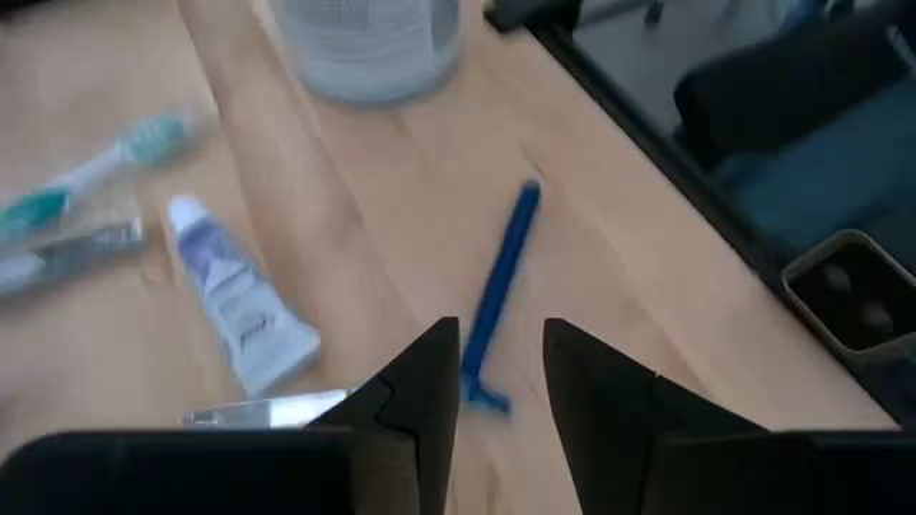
Moving straight along its axis, the tool tip reaches the level of the tube after 8 centimeters.
To touch the toothbrush, the robot must shift its gripper 21 centimeters to the left, 1 centimeter up and 15 centimeters forward.
The axial distance from the jaws to the dark blue razor is 10 centimeters.
Lining my fingers up with the tube takes a sideways move of 11 centimeters to the left.
